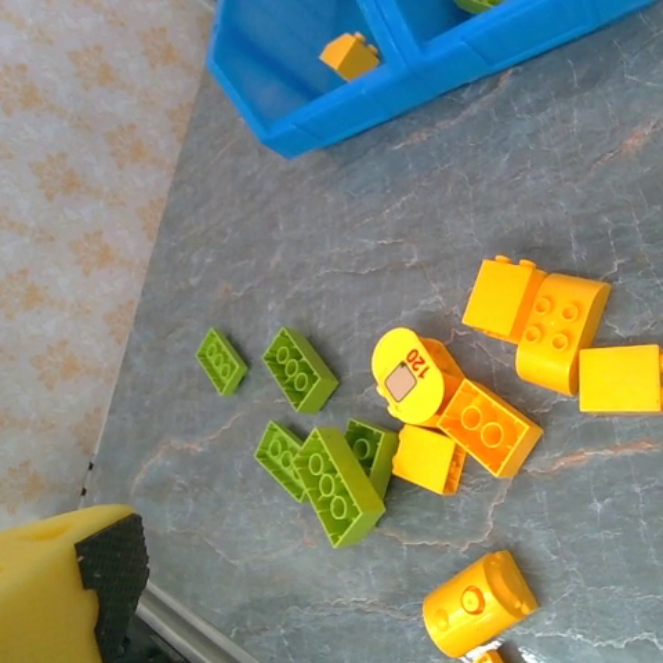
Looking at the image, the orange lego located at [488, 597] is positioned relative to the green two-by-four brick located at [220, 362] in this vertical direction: down.
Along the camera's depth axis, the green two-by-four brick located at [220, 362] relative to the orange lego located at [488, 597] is farther.
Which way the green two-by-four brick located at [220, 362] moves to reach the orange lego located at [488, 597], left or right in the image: right.
